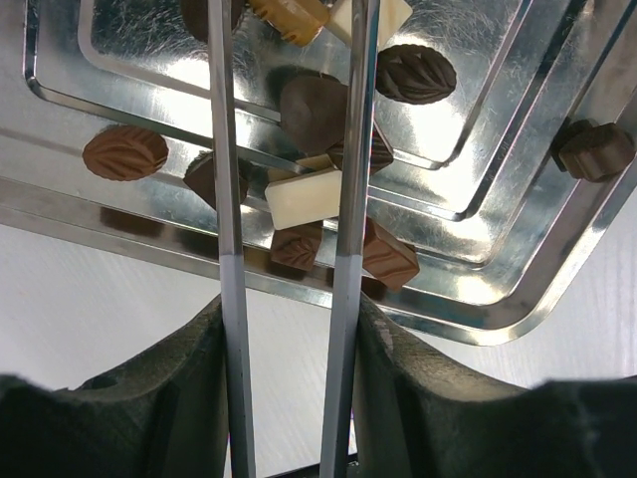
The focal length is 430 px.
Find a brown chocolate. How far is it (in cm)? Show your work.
Location: (124, 154)
Edges: (83, 153), (167, 153)
Size in pixels = 167 − 83 = 84 px
Physical size ≈ 3.6 cm
Depth = focal length × physical size / size in pixels = 430 × 3.6 / 84 = 18.4 cm
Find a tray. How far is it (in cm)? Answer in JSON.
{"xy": [7, 77], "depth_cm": 18.8}
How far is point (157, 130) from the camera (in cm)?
20.0
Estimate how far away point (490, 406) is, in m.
0.042
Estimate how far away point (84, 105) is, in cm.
19.4
